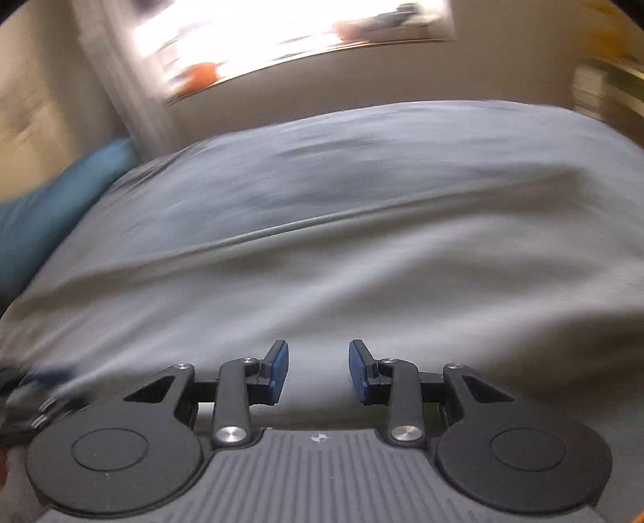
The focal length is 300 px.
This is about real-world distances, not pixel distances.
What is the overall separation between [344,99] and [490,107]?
0.846 meters

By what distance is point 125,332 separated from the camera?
254 mm

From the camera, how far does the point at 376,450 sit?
5.4cm

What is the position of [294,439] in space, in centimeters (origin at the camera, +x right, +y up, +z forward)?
(-0.6, -3.5, 5.8)

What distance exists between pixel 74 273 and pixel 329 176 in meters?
0.511

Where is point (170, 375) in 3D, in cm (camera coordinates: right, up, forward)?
(-4.7, -3.0, 8.2)

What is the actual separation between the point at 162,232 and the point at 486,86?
131.3 centimetres

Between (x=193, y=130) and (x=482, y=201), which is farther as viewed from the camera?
(x=193, y=130)

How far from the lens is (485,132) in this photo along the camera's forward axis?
40.1cm

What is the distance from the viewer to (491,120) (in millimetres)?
436

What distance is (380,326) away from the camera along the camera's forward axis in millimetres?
210

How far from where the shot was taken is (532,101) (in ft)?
2.918

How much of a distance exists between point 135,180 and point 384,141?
0.714 metres

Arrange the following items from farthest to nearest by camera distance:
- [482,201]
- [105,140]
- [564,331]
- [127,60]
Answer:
[105,140]
[127,60]
[482,201]
[564,331]

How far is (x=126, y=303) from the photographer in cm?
27.6

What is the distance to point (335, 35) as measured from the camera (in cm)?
125.2

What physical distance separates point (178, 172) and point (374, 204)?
533 mm

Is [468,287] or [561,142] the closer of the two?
[468,287]

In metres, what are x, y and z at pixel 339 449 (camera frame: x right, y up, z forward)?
(0.004, -0.035, 0.055)

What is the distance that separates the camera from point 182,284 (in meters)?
0.279

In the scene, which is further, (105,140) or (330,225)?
(105,140)

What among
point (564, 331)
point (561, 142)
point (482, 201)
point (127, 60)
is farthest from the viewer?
point (127, 60)

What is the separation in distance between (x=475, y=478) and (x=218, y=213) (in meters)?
0.423
